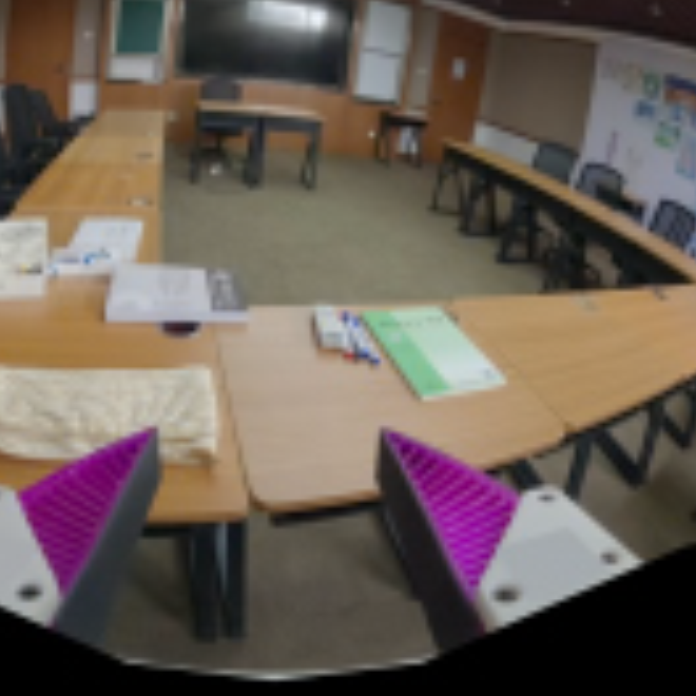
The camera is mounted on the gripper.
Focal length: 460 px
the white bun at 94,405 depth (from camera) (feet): No white bun visible.
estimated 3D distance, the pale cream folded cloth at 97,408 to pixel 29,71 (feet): 19.2
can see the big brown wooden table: Yep.
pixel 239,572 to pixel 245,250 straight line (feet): 7.7
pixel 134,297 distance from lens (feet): 2.7
